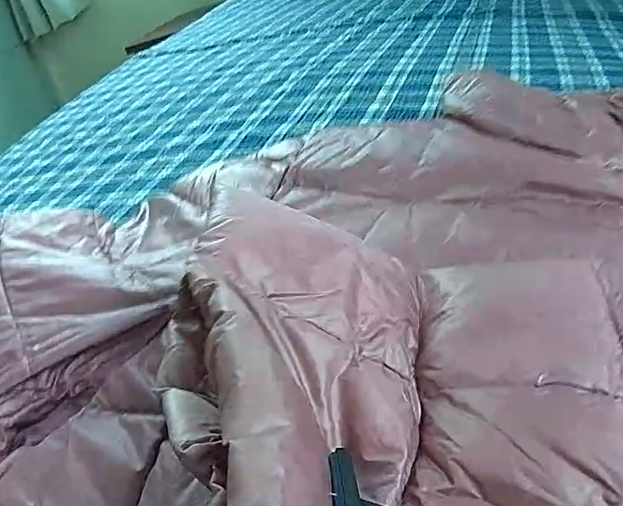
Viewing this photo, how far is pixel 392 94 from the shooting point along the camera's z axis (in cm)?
40.0

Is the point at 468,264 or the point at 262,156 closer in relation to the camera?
the point at 468,264

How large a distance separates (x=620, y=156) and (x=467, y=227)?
113 mm

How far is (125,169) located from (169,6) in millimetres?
1679

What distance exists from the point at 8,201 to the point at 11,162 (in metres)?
0.145

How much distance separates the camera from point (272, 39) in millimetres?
662

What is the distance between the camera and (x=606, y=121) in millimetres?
262

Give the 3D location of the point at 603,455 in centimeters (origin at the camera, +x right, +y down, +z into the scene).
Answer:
(7.6, 4.9, 11.0)

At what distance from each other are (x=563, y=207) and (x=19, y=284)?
23.6 centimetres

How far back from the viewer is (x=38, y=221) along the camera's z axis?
258 mm

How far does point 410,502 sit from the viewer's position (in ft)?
0.382

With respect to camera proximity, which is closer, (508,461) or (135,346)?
(508,461)

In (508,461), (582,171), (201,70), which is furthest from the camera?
(201,70)

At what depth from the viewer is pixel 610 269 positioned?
162 mm

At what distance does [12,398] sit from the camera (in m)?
0.166

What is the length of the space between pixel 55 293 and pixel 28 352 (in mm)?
29

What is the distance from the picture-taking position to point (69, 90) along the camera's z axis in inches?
86.34

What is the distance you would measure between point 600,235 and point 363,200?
10.4 cm

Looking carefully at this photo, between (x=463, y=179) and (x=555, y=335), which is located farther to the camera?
(x=463, y=179)

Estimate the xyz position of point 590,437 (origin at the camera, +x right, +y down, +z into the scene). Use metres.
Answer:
(0.074, 0.045, 0.115)

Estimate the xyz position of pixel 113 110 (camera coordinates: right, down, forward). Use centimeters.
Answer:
(-23.9, -18.2, 58.7)

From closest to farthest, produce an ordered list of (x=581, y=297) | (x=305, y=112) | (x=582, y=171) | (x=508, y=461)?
(x=508, y=461), (x=581, y=297), (x=582, y=171), (x=305, y=112)

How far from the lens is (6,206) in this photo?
0.439 meters
